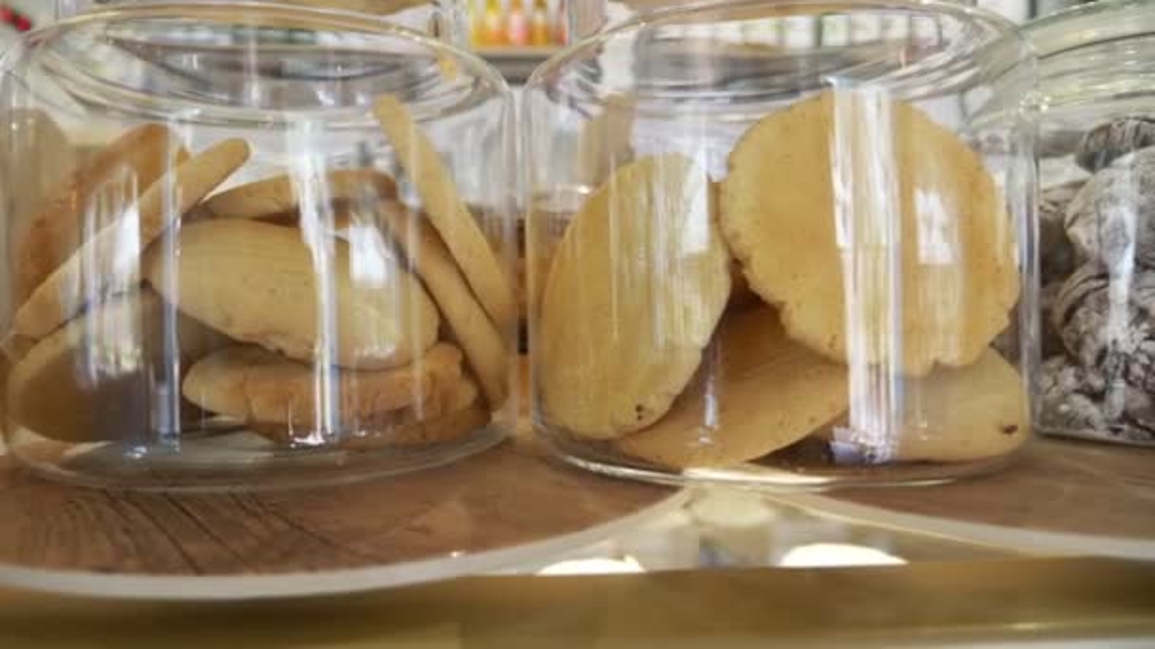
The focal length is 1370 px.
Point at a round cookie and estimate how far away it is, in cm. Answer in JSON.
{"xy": [888, 257], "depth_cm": 42.1}
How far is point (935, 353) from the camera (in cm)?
42.1
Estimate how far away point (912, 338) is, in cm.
41.9
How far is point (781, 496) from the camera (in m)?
0.403
